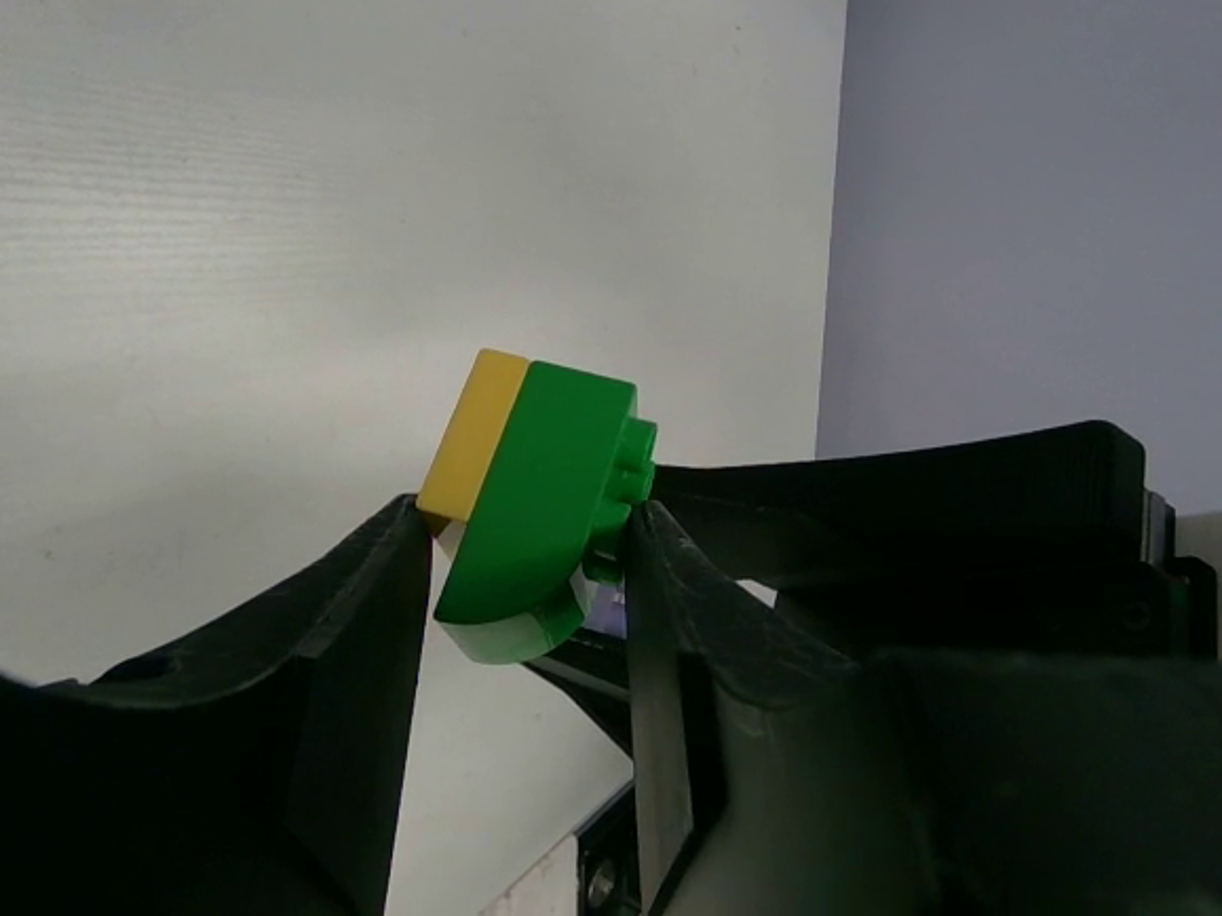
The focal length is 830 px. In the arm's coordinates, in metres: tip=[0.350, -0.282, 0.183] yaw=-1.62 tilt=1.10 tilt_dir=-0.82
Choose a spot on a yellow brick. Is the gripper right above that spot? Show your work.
Yellow brick: pixel (471, 433)
Spot straight below the gripper: (99, 419)
Gap right in the image ≈ -0.013 m, after correcting for the viewing angle (in raw pixels, the point is right of the landing spot)
Gap up in the image ≈ 0.016 m
Image right, in the arm's axes = (cos(yaw), sin(yaw)) = (cos(-1.62), sin(-1.62)) = (-0.049, -0.999)
Image up, in the arm's axes = (-sin(yaw), cos(yaw)) = (0.999, -0.049)
Move = gap right · image right + gap up · image up = -0.013 · (-0.049, -0.999) + 0.016 · (0.999, -0.049) = (0.017, 0.012) m
Goal = tip + move = (0.350, -0.282) + (0.017, 0.012) = (0.367, -0.270) m
Distance to move = √(0.017² + 0.012²) = 0.021 m
Lined up (within 0.02 m)? 0.021 ≥ 0.02, so no
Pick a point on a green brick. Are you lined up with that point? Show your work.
Green brick: pixel (549, 494)
Spot straight below the gripper: (99, 419)
Gap right in the image ≈ -0.010 m, after correcting for the viewing angle (in raw pixels, the point is right of the landing spot)
Gap up in the image ≈ 0.008 m, after correcting for the viewing angle (in raw pixels, the point is below the landing spot)
Image right, in the arm's axes = (cos(yaw), sin(yaw)) = (cos(-1.62), sin(-1.62)) = (-0.049, -0.999)
Image up, in the arm's axes = (-sin(yaw), cos(yaw)) = (0.999, -0.049)
Move = gap right · image right + gap up · image up = -0.010 · (-0.049, -0.999) + 0.008 · (0.999, -0.049) = (0.008, 0.010) m
Goal = tip + move = (0.350, -0.282) + (0.008, 0.010) = (0.358, -0.272) m
Distance to move = √(0.008² + 0.010²) = 0.013 m
Lined up (within 0.02 m)? 0.013 < 0.02, so yes
